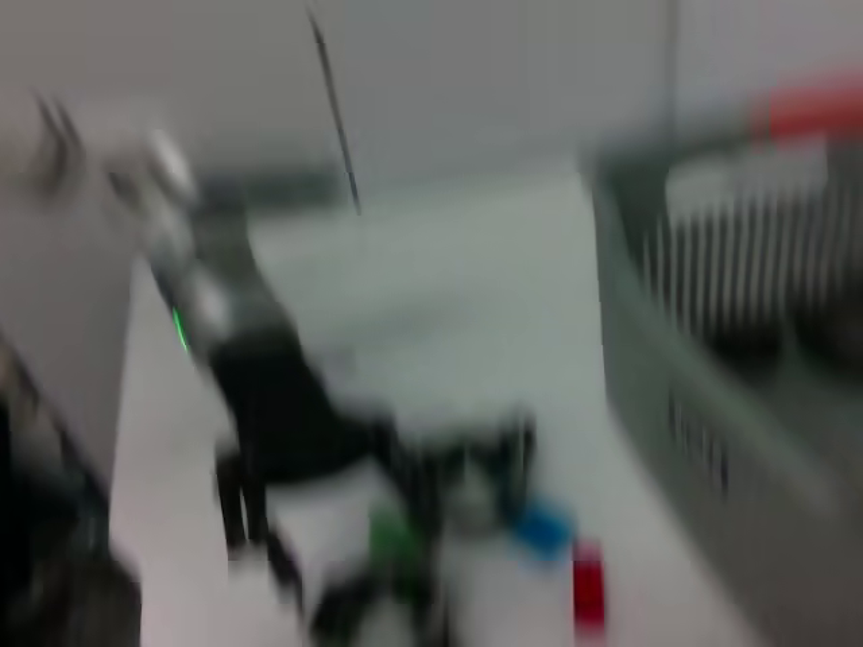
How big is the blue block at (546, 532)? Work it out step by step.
True size ≈ 3.8 cm
Edge pixels: (522, 516), (570, 548)
Apparent size = sqrt((570 - 522)^2 + (548 - 516)^2) = 58 px
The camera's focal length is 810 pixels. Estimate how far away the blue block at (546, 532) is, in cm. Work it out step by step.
Distance = focal length * true size / apparent size = 810 * 3.8 / 58 = 53.1 cm
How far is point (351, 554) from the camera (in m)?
0.528
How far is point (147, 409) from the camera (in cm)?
69.5
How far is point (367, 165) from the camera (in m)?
0.821
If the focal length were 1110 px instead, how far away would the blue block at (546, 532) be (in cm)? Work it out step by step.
Distance = focal length * true size / apparent size = 1110 * 3.8 / 58 = 72.7 cm
